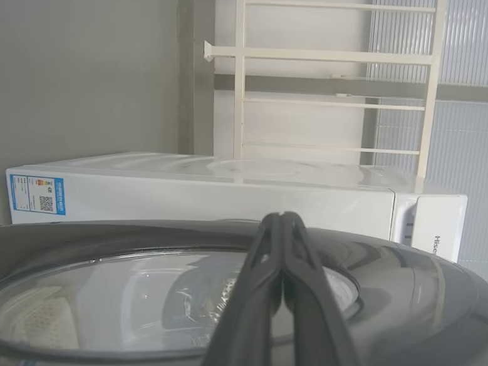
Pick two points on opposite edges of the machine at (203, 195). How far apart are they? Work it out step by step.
Real size ≈ 75.6 cm
Endpoints: (5, 178), (464, 218)
Size in the image = sqrt((464 - 5)^2 + (218 - 178)^2) = 461 px
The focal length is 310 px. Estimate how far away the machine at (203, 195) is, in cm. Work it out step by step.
Distance = focal length * real size / size in the image = 310 * 75.6 / 461 = 50.8 cm
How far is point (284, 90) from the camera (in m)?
1.180
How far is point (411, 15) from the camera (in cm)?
107.1
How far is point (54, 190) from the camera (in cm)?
51.9
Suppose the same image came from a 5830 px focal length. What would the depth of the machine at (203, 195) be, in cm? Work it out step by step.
Distance = focal length * real size / size in the image = 5830 * 75.6 / 461 = 956.1 cm
